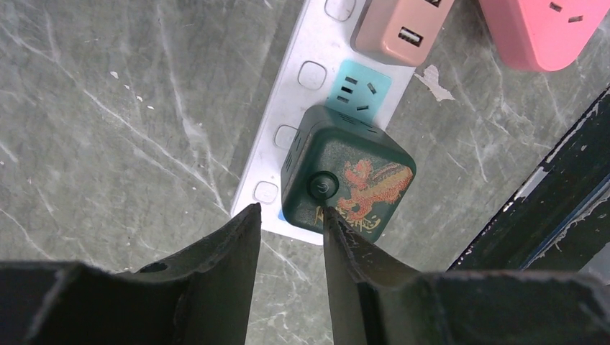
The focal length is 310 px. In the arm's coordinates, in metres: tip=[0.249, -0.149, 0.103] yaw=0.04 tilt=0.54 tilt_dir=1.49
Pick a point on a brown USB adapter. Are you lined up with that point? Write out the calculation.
Brown USB adapter: pixel (397, 30)
Where the gripper would land: (291, 203)
Error right in the image ≈ 0.048 m
Error up in the image ≈ 0.081 m
Image right, in the arm's axes = (cos(yaw), sin(yaw)) = (cos(0.04), sin(0.04)) = (0.999, 0.040)
Image up, in the arm's axes = (-sin(yaw), cos(yaw)) = (-0.040, 0.999)
Move = error right × image right + error up × image up = 0.048 × (0.999, 0.040) + 0.081 × (-0.040, 0.999) = (0.045, 0.083) m
New position = tip + move = (0.249, -0.149) + (0.045, 0.083) = (0.294, -0.066) m
Length of the move = √(0.045² + 0.083²) = 0.094 m
Lined up (within 0.02 m)? 0.094 ≥ 0.02, so no
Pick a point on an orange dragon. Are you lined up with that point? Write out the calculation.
Orange dragon: pixel (378, 188)
Where the gripper would land: (291, 203)
Error right in the image ≈ 0.043 m
Error up in the image ≈ 0.007 m
Image right, in the arm's axes = (cos(yaw), sin(yaw)) = (cos(0.04), sin(0.04)) = (0.999, 0.040)
Image up, in the arm's axes = (-sin(yaw), cos(yaw)) = (-0.040, 0.999)
Move = error right × image right + error up × image up = 0.043 × (0.999, 0.040) + 0.007 × (-0.040, 0.999) = (0.043, 0.009) m
New position = tip + move = (0.249, -0.149) + (0.043, 0.009) = (0.292, -0.140) m
Length of the move = √(0.043² + 0.009²) = 0.044 m
Lined up (within 0.02 m)? 0.044 ≥ 0.02, so no
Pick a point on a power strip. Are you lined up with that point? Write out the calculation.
Power strip: pixel (319, 50)
Where the gripper would land: (291, 203)
Error right in the image ≈ 0.019 m
Error up in the image ≈ 0.073 m
Image right, in the arm's axes = (cos(yaw), sin(yaw)) = (cos(0.04), sin(0.04)) = (0.999, 0.040)
Image up, in the arm's axes = (-sin(yaw), cos(yaw)) = (-0.040, 0.999)
Move = error right × image right + error up × image up = 0.019 × (0.999, 0.040) + 0.073 × (-0.040, 0.999) = (0.016, 0.074) m
New position = tip + move = (0.249, -0.149) + (0.016, 0.074) = (0.265, -0.075) m
Length of the move = √(0.016² + 0.074²) = 0.076 m
Lined up (within 0.02 m)? 0.076 ≥ 0.02, so no
